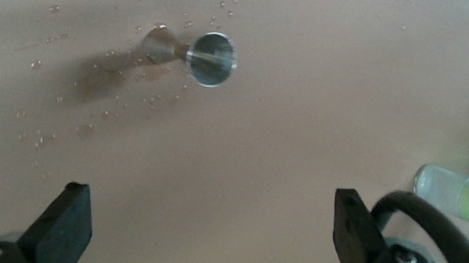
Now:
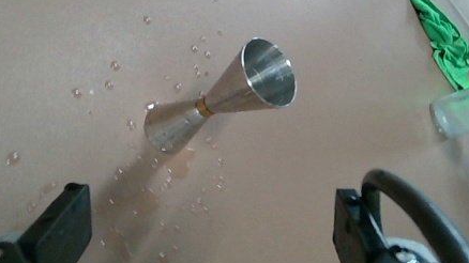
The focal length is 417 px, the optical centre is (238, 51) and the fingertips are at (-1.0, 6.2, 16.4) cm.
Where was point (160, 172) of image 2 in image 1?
[136, 68]
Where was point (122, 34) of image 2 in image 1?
out of view
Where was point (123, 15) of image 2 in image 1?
out of view
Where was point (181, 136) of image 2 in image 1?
[160, 57]
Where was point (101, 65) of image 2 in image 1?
out of view
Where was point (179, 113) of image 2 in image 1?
[165, 43]
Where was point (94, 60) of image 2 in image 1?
out of view
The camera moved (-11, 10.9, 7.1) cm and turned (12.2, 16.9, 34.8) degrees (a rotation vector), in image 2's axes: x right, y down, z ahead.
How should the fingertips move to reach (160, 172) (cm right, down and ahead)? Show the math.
Same point in image 1: (136, 68)
Lens distortion: small
Corrected for the turn = (136, 68) rotated by (-12.2, -16.9, -34.8) degrees = (54, 268)
Disparity in x = 54 − 160 = -106 px
Pixels from centre = 54 − 238 = -184 px
Depth = (focal length × move right − pixels from centre × move ahead) / disparity = (417 × (-11) − (-184) × 7.1) / (-106) = (-4587 − (-1306.4)) / (-106) = -3280.6 / (-106) = 30.9 cm
Right of the camera = (x − centre x) × depth / focal length = (160 − 238) × 30.9 / 417 = -5.8 cm
Down from the camera = (y − centre y) × depth / focal length = (172 − 51) × 30.9 / 417 = 9.0 cm
Offset = (right, down, depth) − fingertips = (-5.8, 9.0, 30.9) − (-1.0, 6.2, 16.4) = (-4.8, 2.8, 14.5) cm
Between the fingers? no
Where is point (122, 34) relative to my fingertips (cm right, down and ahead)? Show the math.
Same point in image 1: out of view, so can't triangulate
Depth by eye ≈ 34.7 cm
Right of the camera = (x − centre x) × depth / focal length = (122 − 238) × 34.7 / 417 = -9.7 cm
Down from the camera = (y − centre y) × depth / focal length = (34 − 51) × 34.7 / 417 = -1.4 cm
Offset = (right, down, depth) − fingertips = (-9.7, -1.4, 34.7) − (-1.0, 6.2, 16.4) = (-8.7, -7.6, 18.3) cm
Between the fingers? no
